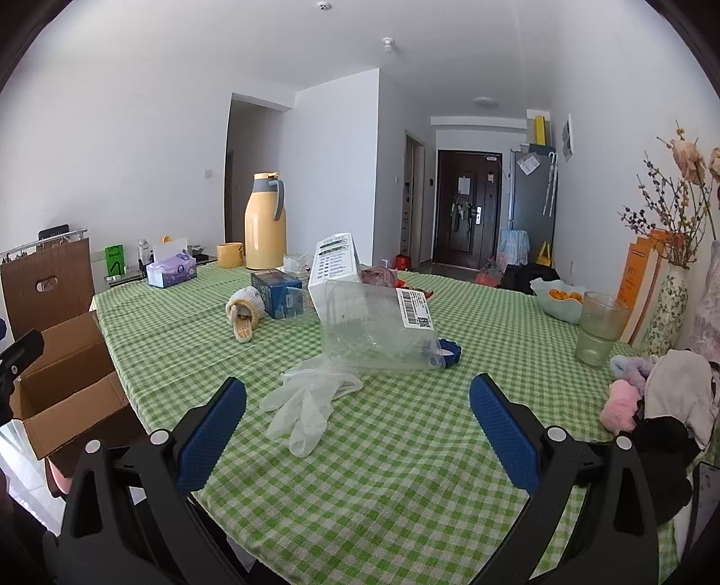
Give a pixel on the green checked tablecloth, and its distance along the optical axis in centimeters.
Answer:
[405,450], 20.9 centimeters

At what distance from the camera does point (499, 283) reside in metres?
2.474

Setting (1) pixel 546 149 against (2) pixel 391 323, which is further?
(1) pixel 546 149

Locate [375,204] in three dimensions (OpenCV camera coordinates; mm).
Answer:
(202, -1048, 3010)

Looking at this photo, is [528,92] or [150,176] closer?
[150,176]

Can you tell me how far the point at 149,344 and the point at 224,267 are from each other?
0.555 m

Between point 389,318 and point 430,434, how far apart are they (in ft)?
0.434

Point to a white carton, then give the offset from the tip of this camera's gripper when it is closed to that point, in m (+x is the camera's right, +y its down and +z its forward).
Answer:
[335,263], offset (-0.035, -0.087, 0.279)

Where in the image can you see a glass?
[601,328]

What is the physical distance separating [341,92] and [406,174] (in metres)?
1.514

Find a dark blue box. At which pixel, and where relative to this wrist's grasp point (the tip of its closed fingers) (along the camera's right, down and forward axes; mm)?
(276, 293), offset (-140, -44, 333)

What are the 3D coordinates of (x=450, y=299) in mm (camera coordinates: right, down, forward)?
(211, 4, 609)

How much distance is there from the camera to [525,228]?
2.569 meters

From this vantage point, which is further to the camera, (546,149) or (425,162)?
(425,162)

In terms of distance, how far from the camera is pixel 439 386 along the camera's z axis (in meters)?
0.299

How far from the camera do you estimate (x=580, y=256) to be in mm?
1328

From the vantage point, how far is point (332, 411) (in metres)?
0.250

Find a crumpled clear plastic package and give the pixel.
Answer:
[373, 328]

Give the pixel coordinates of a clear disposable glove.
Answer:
(306, 400)

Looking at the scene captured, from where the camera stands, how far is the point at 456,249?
15.573 ft

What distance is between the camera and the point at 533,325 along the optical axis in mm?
466

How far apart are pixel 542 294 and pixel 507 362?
25.5 centimetres

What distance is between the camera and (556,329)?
449 mm
